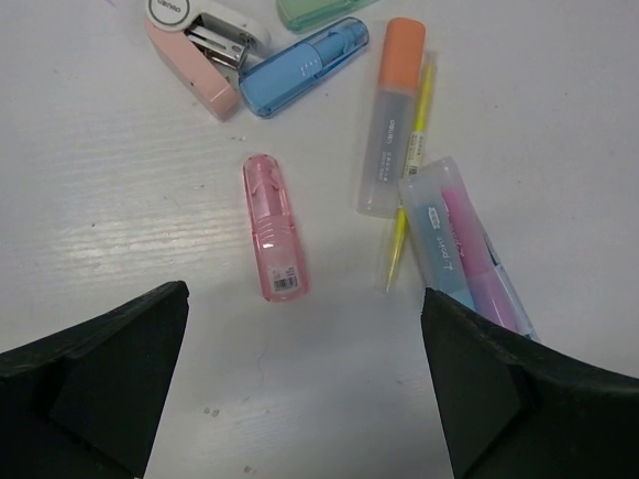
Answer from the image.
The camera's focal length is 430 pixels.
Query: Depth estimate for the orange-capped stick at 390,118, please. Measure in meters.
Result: About 0.253 m.
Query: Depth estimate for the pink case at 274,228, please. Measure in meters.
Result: About 0.243 m.
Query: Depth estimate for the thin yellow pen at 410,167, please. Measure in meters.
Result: About 0.267 m.
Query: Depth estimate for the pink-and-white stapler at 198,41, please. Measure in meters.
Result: About 0.234 m.
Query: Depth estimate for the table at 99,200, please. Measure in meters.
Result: About 0.242 m.
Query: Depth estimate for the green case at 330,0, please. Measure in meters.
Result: About 0.254 m.
